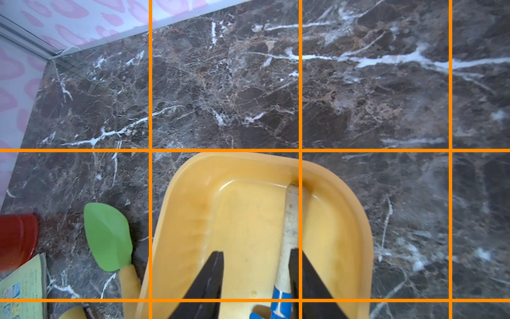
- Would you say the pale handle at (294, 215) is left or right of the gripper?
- Right for the pale handle at (294, 215).
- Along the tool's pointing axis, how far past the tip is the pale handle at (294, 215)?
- 6.3 cm.
